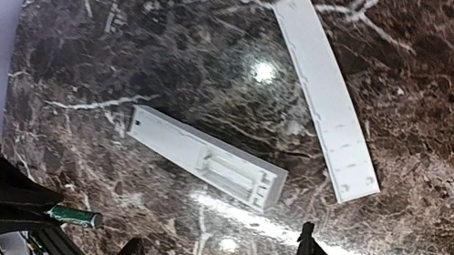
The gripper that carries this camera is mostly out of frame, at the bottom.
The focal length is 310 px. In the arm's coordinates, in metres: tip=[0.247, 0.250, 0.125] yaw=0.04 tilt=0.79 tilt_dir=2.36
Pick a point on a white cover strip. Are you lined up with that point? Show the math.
White cover strip: pixel (344, 147)
Going straight down, the gripper lands at: (326, 187)
Offset right in the image ≈ 0.013 m
Offset up in the image ≈ 0.027 m
Image right, in the arm's axes = (cos(yaw), sin(yaw)) = (cos(0.04), sin(0.04)) = (0.999, 0.040)
Image up, in the arm's axes = (-sin(yaw), cos(yaw)) = (-0.040, 0.999)
Move = offset right × image right + offset up × image up = 0.013 × (0.999, 0.040) + 0.027 × (-0.040, 0.999) = (0.012, 0.027) m
Goal = tip + move = (0.247, 0.250) + (0.012, 0.027) = (0.259, 0.277) m
Distance to move = √(0.012² + 0.027²) = 0.030 m
Lined up (within 0.02 m)? 0.030 ≥ 0.02, so no
